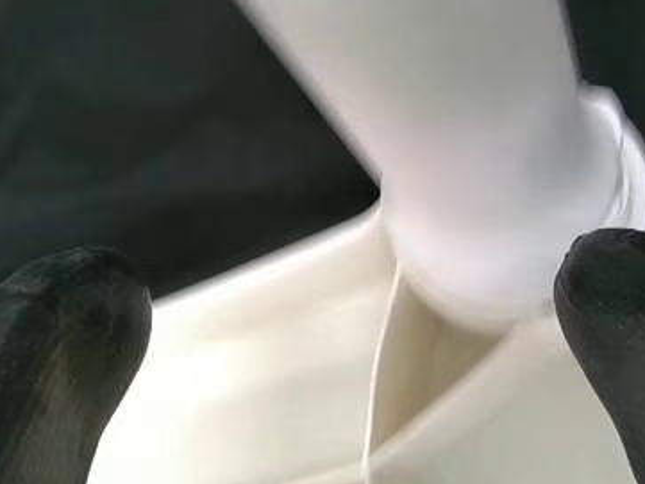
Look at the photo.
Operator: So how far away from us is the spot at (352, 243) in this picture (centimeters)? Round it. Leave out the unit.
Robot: 17
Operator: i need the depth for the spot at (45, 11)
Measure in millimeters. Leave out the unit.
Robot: 284
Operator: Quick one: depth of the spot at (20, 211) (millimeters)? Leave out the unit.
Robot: 244
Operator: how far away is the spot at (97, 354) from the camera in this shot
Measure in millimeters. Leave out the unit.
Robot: 85
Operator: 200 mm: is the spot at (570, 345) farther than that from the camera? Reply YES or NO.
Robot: NO.
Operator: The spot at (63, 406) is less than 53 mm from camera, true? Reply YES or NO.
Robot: NO.
